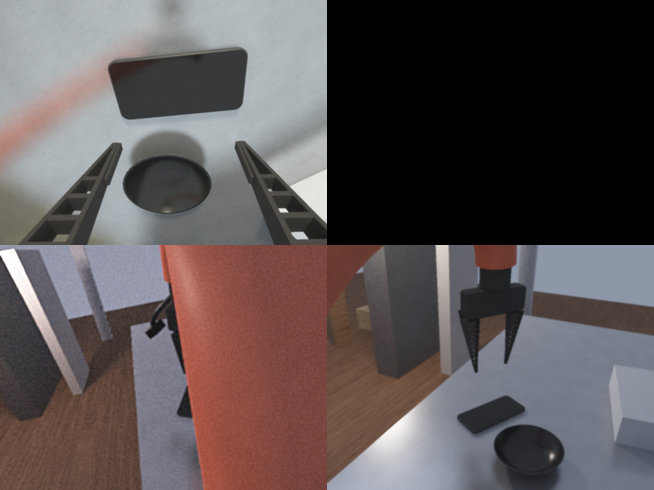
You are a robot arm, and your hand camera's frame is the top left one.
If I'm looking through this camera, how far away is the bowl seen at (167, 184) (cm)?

Approx. 30.8 cm.

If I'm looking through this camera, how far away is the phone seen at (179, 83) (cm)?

Approx. 21.0 cm.

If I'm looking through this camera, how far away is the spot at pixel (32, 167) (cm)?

Approx. 30.3 cm.

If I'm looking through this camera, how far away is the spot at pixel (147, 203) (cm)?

Approx. 30.9 cm.

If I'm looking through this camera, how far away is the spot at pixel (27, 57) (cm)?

Approx. 21.2 cm.

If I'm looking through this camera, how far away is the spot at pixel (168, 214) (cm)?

Approx. 36.3 cm.

